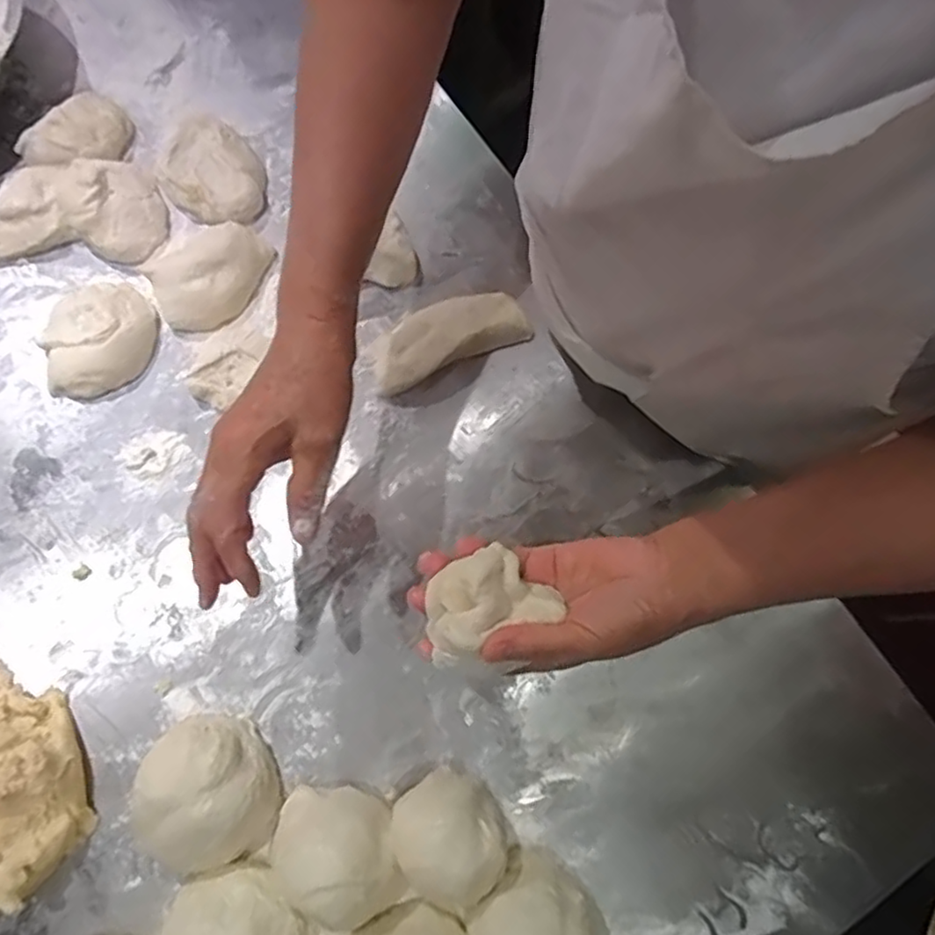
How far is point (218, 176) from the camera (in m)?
0.627
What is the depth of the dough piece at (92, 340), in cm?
59.3
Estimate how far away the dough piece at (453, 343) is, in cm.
59.8
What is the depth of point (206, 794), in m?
0.455
